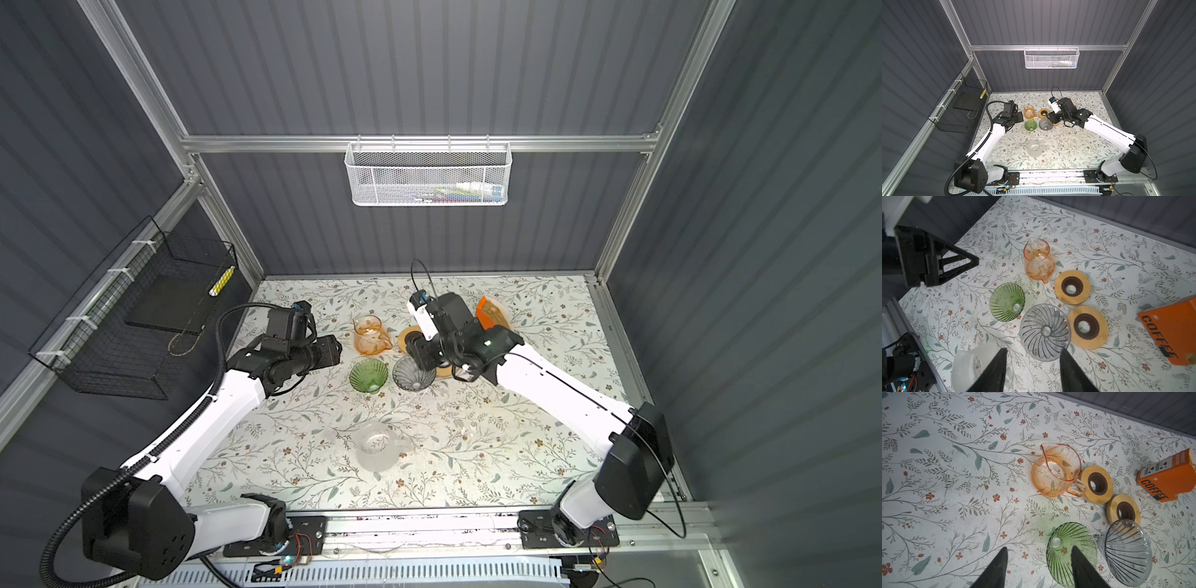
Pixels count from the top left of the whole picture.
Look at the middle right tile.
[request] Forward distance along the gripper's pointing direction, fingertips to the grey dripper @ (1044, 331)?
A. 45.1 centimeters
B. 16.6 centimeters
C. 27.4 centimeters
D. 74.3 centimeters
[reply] B
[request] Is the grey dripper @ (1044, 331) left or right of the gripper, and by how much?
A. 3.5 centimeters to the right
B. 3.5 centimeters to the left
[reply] A
